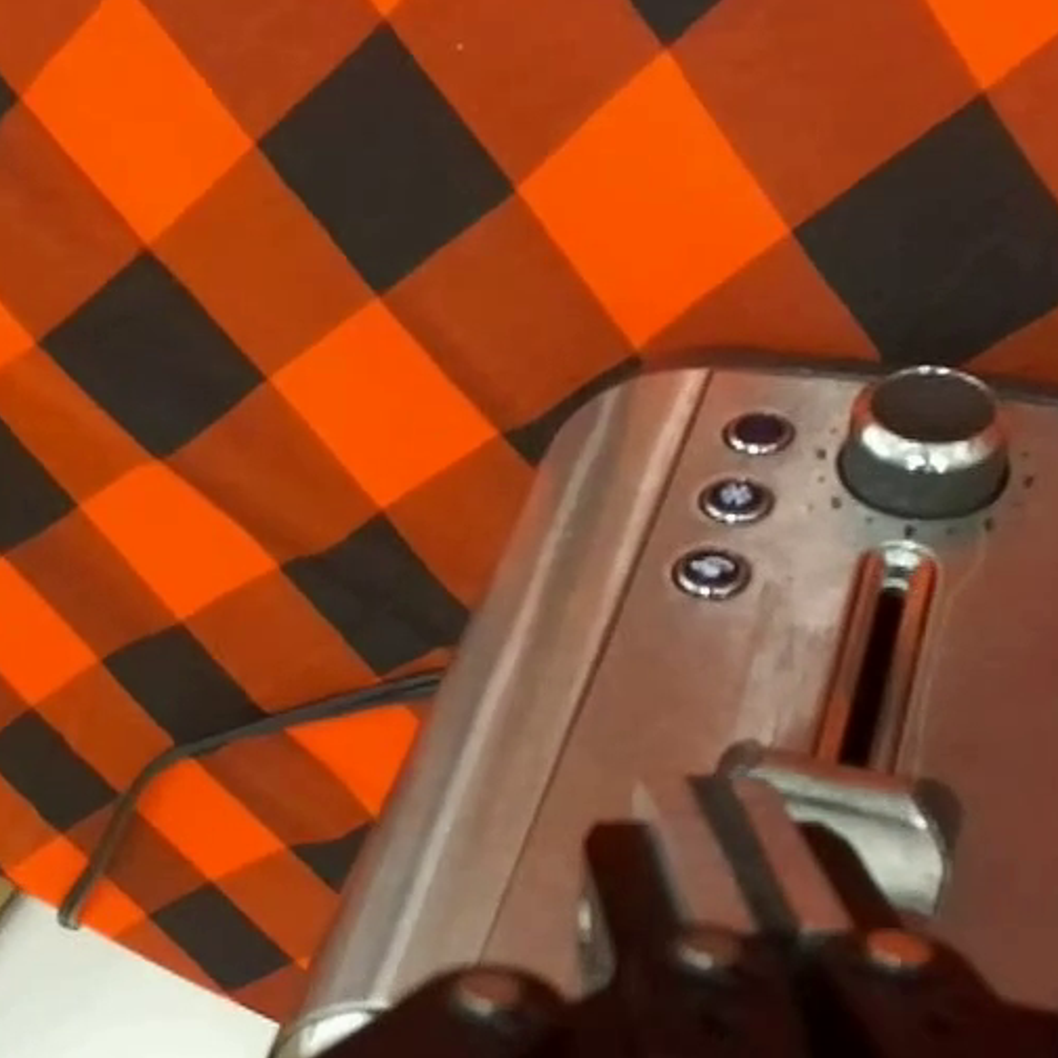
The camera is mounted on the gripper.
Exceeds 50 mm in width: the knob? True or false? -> false
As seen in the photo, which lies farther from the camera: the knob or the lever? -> My answer is the knob.
